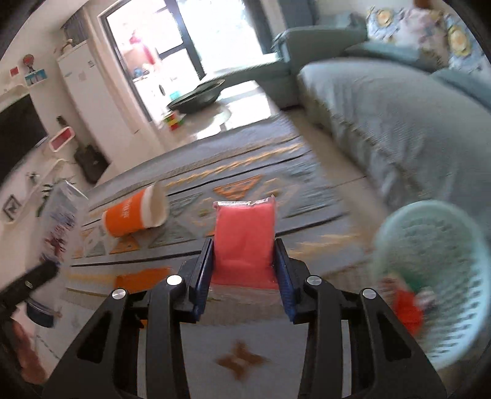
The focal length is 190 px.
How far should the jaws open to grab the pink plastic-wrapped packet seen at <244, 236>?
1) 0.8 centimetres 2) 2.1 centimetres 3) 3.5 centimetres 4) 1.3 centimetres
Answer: 3)
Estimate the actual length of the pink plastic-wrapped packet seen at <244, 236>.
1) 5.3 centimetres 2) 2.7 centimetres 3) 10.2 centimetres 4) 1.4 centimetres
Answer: 1)
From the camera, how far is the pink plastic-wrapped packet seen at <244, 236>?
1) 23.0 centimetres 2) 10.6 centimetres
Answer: 2)
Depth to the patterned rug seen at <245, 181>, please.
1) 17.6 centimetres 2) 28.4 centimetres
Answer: 2)
